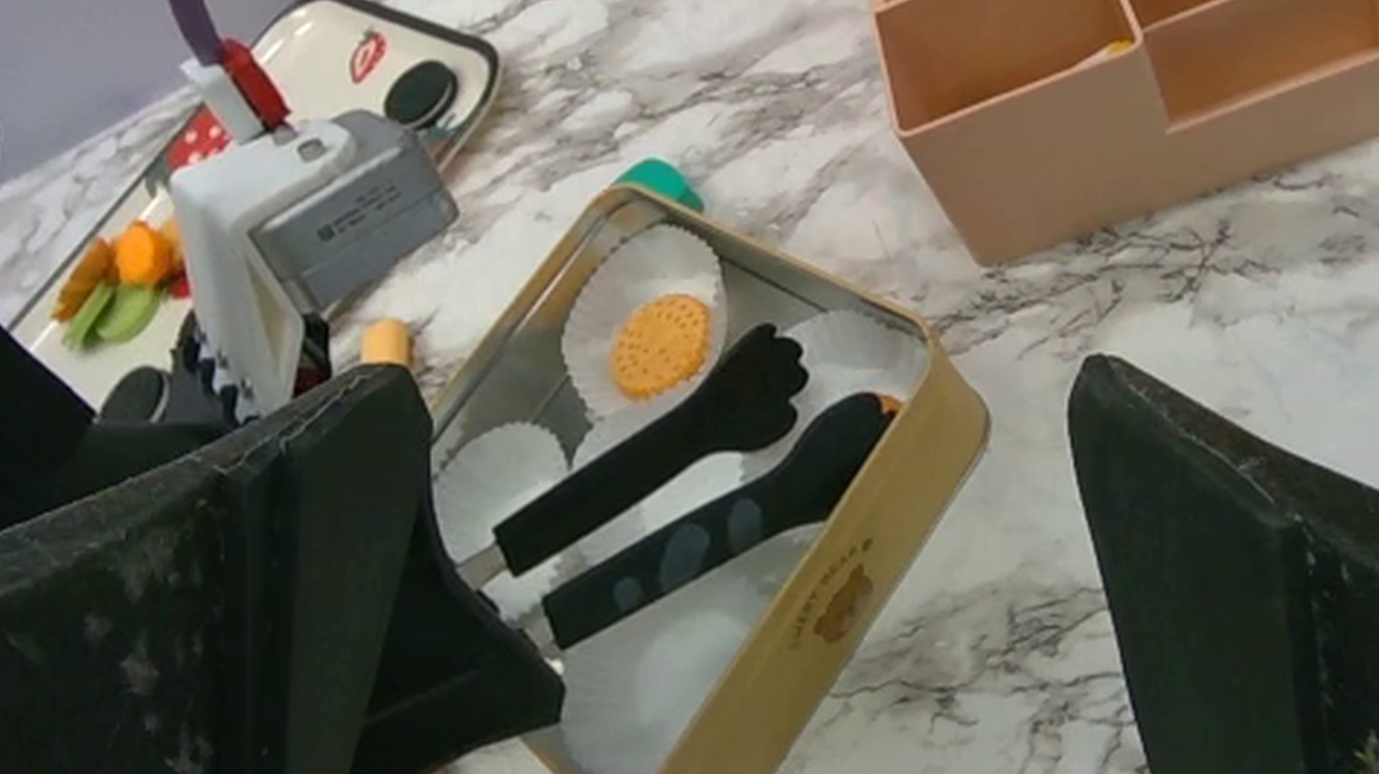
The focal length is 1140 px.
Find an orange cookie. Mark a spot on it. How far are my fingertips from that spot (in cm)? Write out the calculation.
Where the fingertips would meet: pixel (735, 391), depth: about 14.9 cm
Orange cookie: pixel (658, 350), depth: about 46.6 cm
Ahead = object depth - fingertip depth = 46.6 - 14.9 = 31.7 cm
Right of the fingertips: about -4.4 cm
Down from the fingertips: about 2.5 cm
Total distance = sqrt(ahead^2 + right^2 + down^2) = sqrt(31.7^2 + (-4.4)^2 + 2.5^2) = 32.1 cm
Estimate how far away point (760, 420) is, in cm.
39.5
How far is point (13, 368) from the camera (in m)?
0.220
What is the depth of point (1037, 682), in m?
0.353
